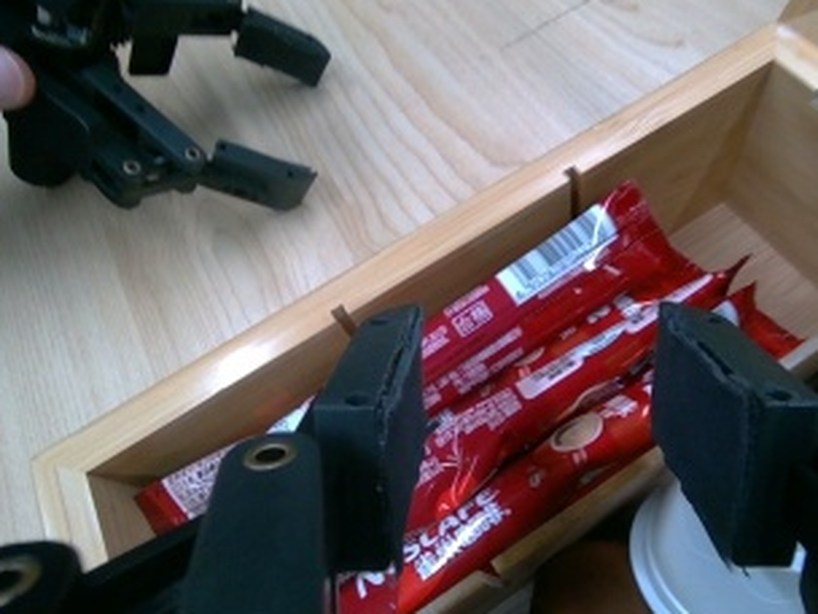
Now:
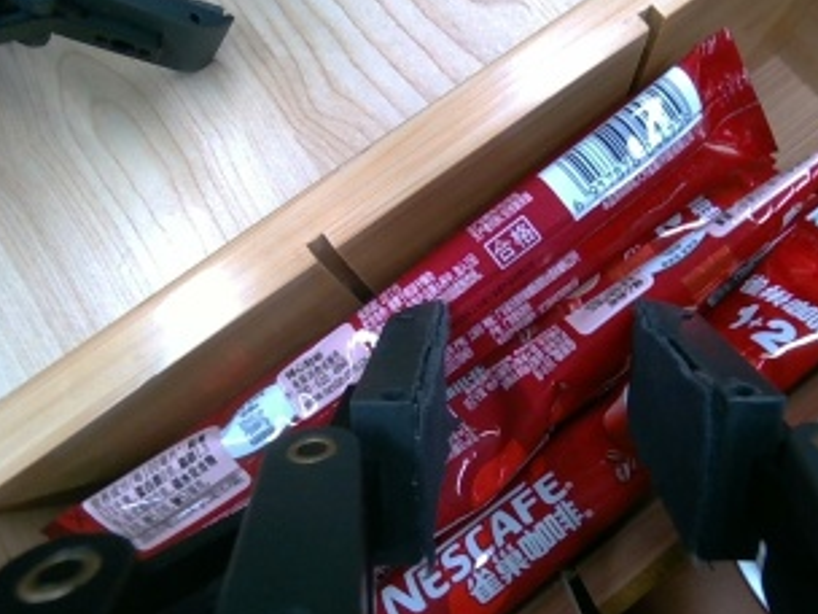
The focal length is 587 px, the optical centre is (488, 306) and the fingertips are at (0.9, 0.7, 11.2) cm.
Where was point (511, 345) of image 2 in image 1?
[472, 398]
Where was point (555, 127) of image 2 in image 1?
[511, 243]
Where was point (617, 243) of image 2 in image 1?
[555, 326]
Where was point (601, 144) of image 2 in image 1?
[540, 254]
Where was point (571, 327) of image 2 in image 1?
[519, 391]
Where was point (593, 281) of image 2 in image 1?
[536, 353]
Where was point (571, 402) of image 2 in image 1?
[513, 448]
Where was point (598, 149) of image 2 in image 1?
[538, 257]
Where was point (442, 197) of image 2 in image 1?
[428, 288]
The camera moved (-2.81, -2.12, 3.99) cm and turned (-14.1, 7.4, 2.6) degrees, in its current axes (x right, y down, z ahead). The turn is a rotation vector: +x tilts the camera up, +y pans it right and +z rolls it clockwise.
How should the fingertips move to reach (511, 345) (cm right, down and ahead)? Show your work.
Same point in image 1: (472, 398)
Lens distortion: small
Corrected for the turn = (472, 398) rotated by (14.1, -7.4, -2.6) degrees = (396, 255)
Shift in x = 396 − 511 = -115 px
Pixels from centre = 396 − 488 = -92 px
Depth = (focal length × move right − pixels from centre × move ahead) / shift = (587 × (-2.81) − (-92) × 3.99) / (-115) = (-1649.47 − (-367.08)) / (-115) = -1282.39 / (-115) = 11.2 cm
Right of the camera = (x − centre x) × depth / focal length = (511 − 488) × 11.2 / 587 = 0.4 cm
Down from the camera = (y − centre y) × depth / focal length = (345 − 306) × 11.2 / 587 = 0.7 cm
Offset = (right, down, depth) − fingertips = (0.4, 0.7, 11.2) − (0.9, 0.7, 11.2) = (-0.5, 0.0, 0.0) cm
Is that point where the fingertips would close? yes
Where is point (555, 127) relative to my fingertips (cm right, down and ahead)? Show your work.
Same point in image 1: (511, 243)
Lens distortion: small
Corrected for the turn = (511, 243) rotated by (14.1, -7.4, -2.6) degrees = (427, 90)
Shift in x = 427 − 555 = -128 px
Pixels from centre = 427 − 488 = -61 px
Depth = (focal length × move right − pixels from centre × move ahead) / shift = (587 × (-2.81) − (-61) × 3.99) / (-128) = (-1649.47 − (-243.39)) / (-128) = -1406.08 / (-128) = 11.0 cm
Right of the camera = (x − centre x) × depth / focal length = (555 − 488) × 11.0 / 587 = 1.3 cm
Down from the camera = (y − centre y) × depth / focal length = (127 − 306) × 11.0 / 587 = -3.4 cm
Offset = (right, down, depth) − fingertips = (1.3, -3.4, 11.0) − (0.9, 0.7, 11.2) = (0.4, -4.1, -0.2) cm
Is that point where the fingertips would close? no
